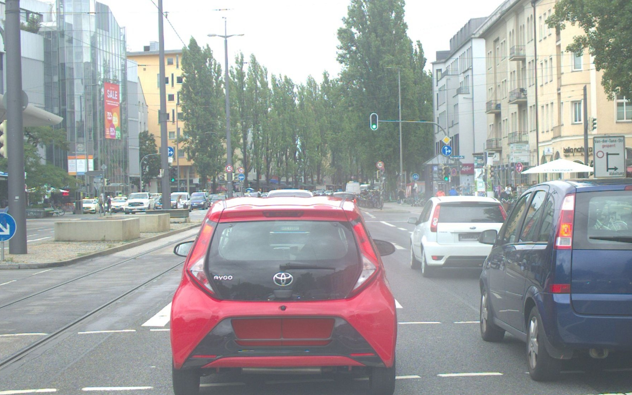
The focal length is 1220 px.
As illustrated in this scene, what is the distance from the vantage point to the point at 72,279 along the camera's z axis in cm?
2136

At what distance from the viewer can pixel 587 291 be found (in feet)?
29.1

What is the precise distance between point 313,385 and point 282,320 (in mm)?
609

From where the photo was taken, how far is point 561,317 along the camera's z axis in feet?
29.6

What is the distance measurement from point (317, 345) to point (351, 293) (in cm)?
41

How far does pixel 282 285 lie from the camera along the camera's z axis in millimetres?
8135

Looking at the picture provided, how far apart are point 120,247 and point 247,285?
77.8 ft

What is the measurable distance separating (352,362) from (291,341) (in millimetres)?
430

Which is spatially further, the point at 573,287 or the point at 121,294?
the point at 121,294

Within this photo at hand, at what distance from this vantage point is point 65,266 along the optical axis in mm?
25016

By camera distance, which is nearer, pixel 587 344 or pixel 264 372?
pixel 264 372

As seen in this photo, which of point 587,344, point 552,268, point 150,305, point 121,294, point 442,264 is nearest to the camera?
point 587,344

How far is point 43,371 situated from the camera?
10298mm

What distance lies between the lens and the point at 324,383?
8.43 meters

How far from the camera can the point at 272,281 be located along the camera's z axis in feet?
26.6

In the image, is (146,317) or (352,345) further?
(146,317)

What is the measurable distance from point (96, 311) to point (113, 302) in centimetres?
138

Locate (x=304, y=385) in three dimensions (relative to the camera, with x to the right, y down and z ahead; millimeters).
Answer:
(-80, 1298, 8460)

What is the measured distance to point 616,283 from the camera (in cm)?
887

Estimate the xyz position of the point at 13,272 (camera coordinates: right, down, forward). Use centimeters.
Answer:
(-575, 141, 2319)

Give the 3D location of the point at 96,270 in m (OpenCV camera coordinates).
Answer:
(-4.27, 1.41, 23.67)

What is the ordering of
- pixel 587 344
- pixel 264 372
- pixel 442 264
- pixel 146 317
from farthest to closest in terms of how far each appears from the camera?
pixel 442 264 → pixel 146 317 → pixel 587 344 → pixel 264 372

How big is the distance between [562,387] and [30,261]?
17813 millimetres
